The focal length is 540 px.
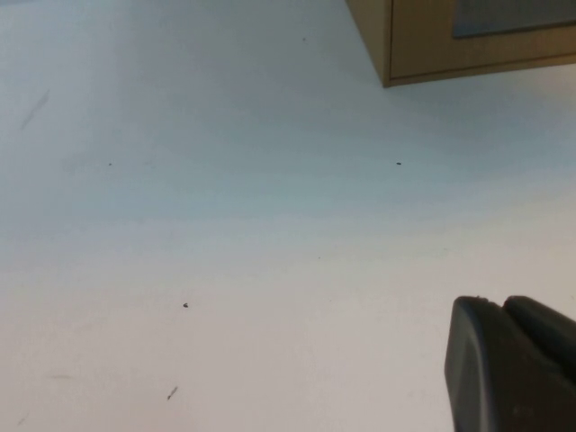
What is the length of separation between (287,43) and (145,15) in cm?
16.6

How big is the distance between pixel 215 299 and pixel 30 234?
12.9 centimetres

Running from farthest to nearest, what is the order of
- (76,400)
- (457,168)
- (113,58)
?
(113,58) > (457,168) > (76,400)

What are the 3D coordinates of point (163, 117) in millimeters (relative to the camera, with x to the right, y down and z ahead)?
(-89, -79, 411)

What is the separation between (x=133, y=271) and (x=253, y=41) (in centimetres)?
27.7

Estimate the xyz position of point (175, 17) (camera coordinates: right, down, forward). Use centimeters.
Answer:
(-10.6, -20.4, 54.4)

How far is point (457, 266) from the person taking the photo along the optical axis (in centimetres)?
28.3

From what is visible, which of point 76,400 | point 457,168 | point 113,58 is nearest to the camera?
point 76,400

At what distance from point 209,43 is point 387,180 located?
0.808ft

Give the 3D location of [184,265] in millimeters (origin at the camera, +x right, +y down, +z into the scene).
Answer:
(-53, 24, 298)

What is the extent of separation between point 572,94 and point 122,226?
1.063 ft

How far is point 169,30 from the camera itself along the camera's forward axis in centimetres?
52.3

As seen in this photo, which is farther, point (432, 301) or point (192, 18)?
point (192, 18)

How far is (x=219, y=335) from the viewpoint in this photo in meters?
0.263

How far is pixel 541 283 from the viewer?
0.271 m

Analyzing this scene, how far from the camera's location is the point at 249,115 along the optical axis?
0.404 meters

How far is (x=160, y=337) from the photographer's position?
0.869ft

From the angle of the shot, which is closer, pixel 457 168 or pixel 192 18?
pixel 457 168

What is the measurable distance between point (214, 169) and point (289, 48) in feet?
0.572

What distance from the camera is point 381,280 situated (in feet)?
0.919

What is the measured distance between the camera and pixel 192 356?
10.05 inches

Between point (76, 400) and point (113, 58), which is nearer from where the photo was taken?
point (76, 400)

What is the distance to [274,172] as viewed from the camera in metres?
0.353
